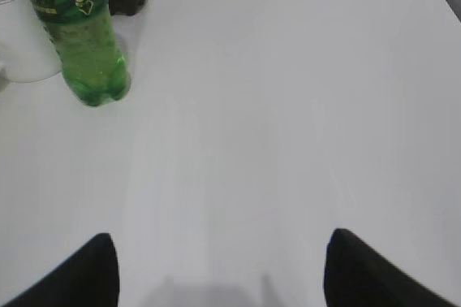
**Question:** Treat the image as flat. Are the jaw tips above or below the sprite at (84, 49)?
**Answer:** below

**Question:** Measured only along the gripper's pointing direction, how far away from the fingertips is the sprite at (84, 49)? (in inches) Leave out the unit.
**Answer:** 9.6

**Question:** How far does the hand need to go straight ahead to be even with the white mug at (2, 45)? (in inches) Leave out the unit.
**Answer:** 11.0

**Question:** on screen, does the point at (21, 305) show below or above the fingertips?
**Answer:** below

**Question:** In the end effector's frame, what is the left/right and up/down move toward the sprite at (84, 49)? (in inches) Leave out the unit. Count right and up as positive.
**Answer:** [-4.3, +1.4]

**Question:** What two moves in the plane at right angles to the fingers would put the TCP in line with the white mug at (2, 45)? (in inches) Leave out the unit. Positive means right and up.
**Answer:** [-7.5, +1.4]

